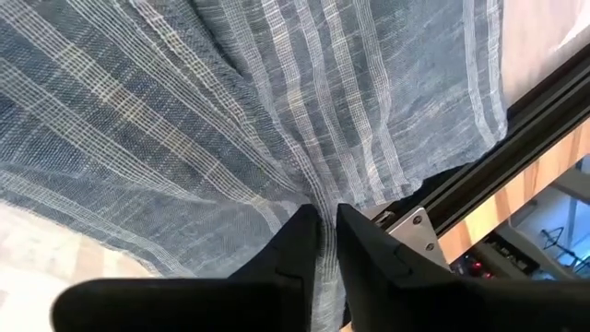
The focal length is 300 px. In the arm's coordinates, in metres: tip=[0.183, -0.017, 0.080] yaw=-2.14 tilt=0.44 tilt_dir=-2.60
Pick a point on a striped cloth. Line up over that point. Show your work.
Striped cloth: pixel (204, 113)
Where the gripper would land: (268, 141)
Gap right in the image ~ -0.031 m
Gap up in the image ~ 0.022 m
Image right, in the arm's axes = (cos(yaw), sin(yaw)) = (cos(-2.14), sin(-2.14)) = (-0.539, -0.842)
Image up, in the arm's axes = (-sin(yaw), cos(yaw)) = (0.842, -0.539)
Move = gap right * image right + gap up * image up = -0.031 * (-0.539, -0.842) + 0.022 * (0.842, -0.539) = (0.035, 0.014) m
Goal = tip + move = (0.183, -0.017) + (0.035, 0.014) = (0.218, -0.003) m
Length of the move = sqrt(0.035**2 + 0.014**2) = 0.038 m
Already lined up (within 0.02 m)? 0.038 >= 0.02, so no
